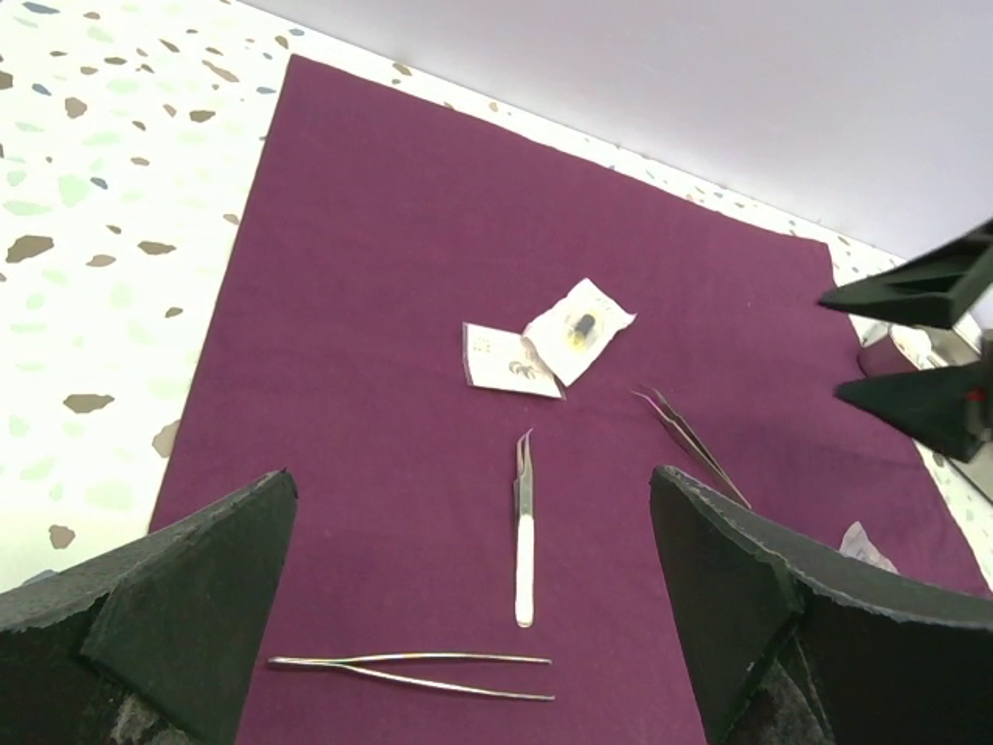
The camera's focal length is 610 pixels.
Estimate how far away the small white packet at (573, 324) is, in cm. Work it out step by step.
Physical size ≈ 4.9 cm
Edge pixels: (555, 306), (601, 352)
Size in pixels = √((601 − 555)² + (352 − 306)²) = 65 px
Distance = focal length × physical size ÷ size in pixels = 610 × 4.9 ÷ 65 = 46.0 cm
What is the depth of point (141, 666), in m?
0.084
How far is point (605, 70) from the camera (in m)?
0.603
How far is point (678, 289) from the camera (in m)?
0.547
